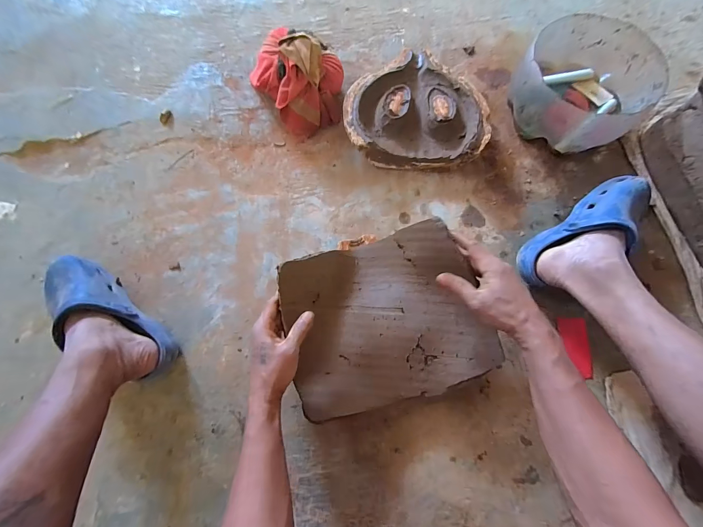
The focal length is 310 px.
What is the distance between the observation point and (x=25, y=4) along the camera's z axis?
706 mm

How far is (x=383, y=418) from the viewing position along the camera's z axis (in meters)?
0.495

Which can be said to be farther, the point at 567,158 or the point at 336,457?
the point at 567,158

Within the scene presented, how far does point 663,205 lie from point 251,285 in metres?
0.790

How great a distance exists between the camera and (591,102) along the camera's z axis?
64.2 cm

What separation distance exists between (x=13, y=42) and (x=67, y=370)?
781 mm

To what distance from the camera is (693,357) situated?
0.360m

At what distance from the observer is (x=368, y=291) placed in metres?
0.505

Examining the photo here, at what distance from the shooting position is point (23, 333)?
514 mm

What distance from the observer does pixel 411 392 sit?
1.552ft

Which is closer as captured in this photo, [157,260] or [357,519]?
[357,519]

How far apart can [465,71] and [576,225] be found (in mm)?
430

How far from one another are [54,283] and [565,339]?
83.4cm

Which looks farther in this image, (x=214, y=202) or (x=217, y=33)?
(x=217, y=33)

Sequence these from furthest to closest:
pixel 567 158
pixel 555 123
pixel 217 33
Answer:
pixel 217 33
pixel 567 158
pixel 555 123

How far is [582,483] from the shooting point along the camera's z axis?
299 millimetres

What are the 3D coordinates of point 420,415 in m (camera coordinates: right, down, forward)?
(0.112, 0.247, 0.499)

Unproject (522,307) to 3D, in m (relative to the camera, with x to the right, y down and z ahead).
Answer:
(0.209, 0.055, 0.380)

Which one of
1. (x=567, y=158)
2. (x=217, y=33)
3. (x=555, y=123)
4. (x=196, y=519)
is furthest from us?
(x=217, y=33)

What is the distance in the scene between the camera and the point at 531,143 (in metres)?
0.647

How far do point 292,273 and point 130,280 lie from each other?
32.3 cm

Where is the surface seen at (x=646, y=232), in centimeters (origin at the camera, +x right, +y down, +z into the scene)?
(57.2, -5.9, 60.8)

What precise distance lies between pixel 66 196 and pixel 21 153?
145 mm
